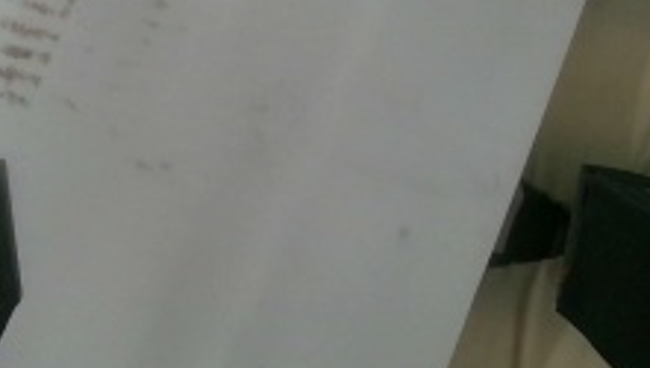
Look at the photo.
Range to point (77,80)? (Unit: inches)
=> Approximately 11.1 inches.
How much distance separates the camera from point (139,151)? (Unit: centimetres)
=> The depth is 28.4 centimetres.
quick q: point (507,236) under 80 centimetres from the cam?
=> Yes
